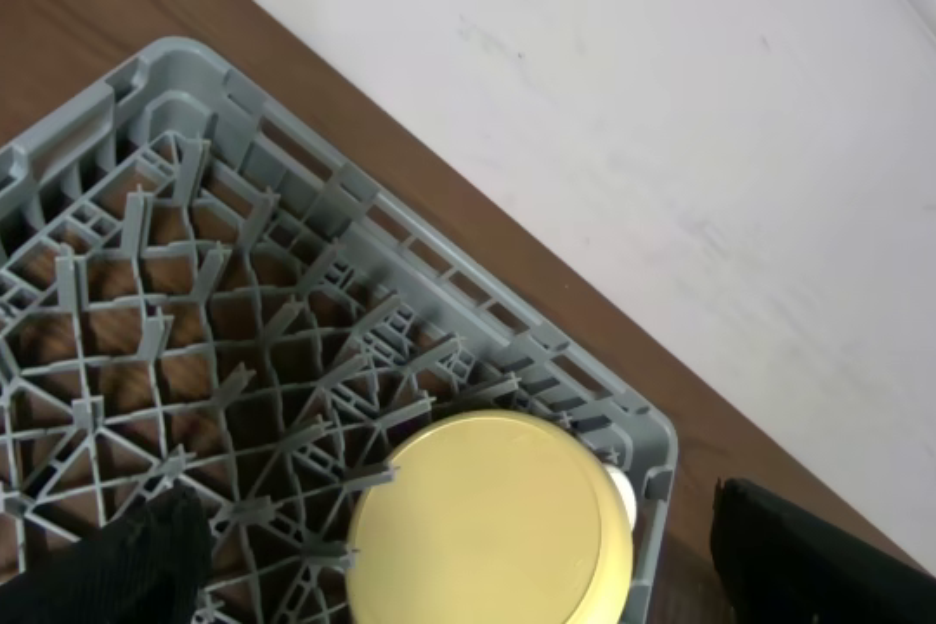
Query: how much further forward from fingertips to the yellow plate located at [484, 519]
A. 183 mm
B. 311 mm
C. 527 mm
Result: A
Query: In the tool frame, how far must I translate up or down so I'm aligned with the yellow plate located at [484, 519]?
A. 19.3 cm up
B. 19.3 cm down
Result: B
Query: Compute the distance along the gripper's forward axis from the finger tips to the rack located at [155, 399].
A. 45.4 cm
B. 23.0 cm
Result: B
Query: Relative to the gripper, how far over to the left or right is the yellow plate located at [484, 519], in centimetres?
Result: 1.9 cm right
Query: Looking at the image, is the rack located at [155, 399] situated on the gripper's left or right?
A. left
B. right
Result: A
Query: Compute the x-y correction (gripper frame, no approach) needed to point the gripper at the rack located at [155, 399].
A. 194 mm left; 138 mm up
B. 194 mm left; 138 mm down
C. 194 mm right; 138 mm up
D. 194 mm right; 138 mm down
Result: B
